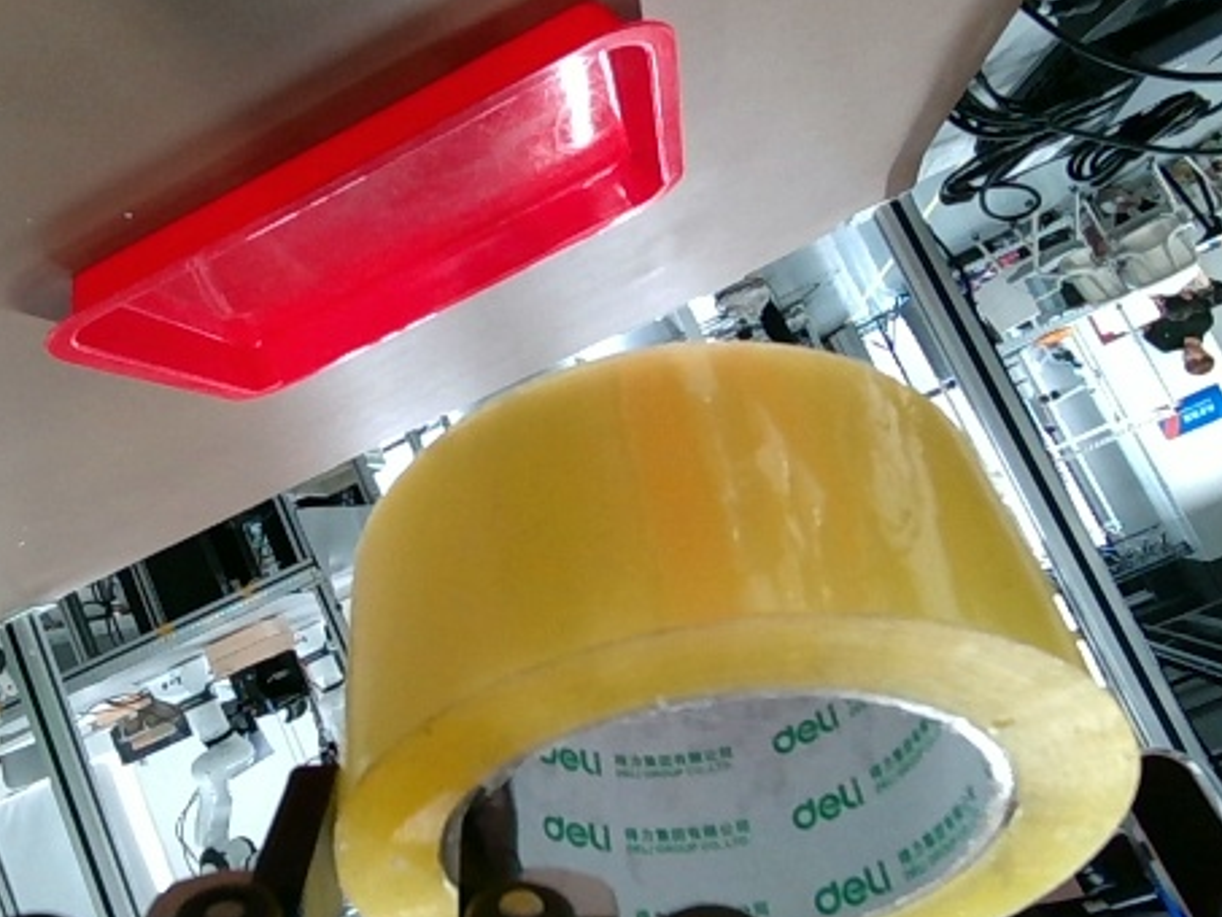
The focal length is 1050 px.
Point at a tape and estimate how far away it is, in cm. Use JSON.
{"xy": [708, 605], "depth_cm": 11.4}
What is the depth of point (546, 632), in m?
0.119
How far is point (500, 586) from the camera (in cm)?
12.5
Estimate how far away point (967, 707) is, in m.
0.124
